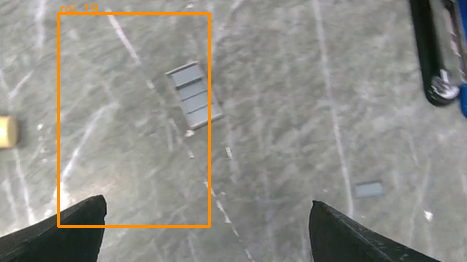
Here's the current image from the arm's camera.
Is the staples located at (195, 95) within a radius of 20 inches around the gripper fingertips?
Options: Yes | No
Yes
